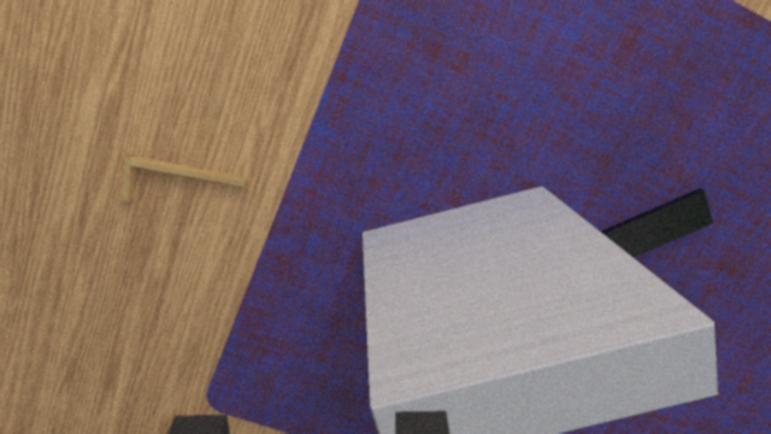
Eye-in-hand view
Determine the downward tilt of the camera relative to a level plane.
71 deg
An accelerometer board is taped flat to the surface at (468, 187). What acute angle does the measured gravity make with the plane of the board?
90 deg
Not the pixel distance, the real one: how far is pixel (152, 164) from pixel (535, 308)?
24.5 cm
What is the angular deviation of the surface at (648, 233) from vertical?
90 deg
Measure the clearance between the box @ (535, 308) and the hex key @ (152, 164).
8.2 cm
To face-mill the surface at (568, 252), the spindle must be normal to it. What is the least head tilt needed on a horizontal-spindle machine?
0 deg
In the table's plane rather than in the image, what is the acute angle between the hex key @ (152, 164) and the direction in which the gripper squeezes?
12 deg
